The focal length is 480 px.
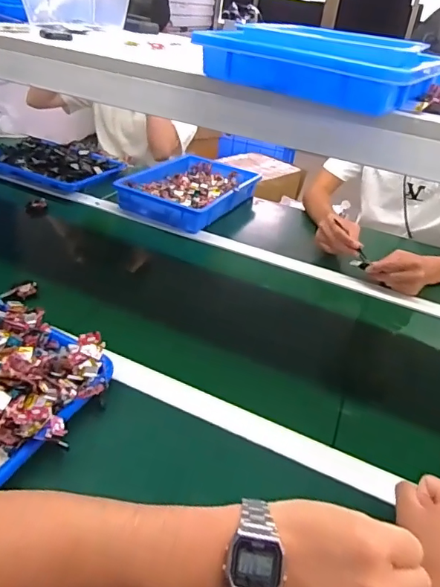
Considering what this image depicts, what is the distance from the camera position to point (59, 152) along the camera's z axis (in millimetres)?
1197

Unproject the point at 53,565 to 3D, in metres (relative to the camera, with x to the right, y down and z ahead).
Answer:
(-0.089, 0.139, 0.289)

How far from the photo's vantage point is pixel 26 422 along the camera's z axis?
0.561 m

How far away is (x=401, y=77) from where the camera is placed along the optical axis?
392 millimetres

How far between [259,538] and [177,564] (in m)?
0.048

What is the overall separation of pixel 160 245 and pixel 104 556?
1112mm

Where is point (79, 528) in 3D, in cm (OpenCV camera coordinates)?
(-7.8, 12.4, 29.7)

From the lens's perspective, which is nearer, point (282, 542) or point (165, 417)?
point (282, 542)

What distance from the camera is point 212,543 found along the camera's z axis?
308mm

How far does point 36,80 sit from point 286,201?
136.9cm

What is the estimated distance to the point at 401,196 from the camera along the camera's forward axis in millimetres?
1165

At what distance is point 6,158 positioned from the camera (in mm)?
1210

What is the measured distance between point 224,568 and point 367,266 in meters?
0.744

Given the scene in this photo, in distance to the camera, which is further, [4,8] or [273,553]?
[4,8]

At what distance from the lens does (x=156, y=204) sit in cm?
107.0

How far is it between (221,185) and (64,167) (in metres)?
0.402

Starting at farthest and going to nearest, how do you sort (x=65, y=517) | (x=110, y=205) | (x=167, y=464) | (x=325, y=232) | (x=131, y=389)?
1. (x=110, y=205)
2. (x=325, y=232)
3. (x=131, y=389)
4. (x=167, y=464)
5. (x=65, y=517)

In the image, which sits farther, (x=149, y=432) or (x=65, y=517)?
(x=149, y=432)

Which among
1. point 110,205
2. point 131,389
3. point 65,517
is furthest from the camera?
point 110,205

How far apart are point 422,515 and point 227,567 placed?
0.937 ft

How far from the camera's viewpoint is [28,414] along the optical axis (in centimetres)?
56.5

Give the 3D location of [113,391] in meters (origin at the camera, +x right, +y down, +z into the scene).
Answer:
(-0.139, 0.117, 0.659)

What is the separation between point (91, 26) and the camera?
69.3cm
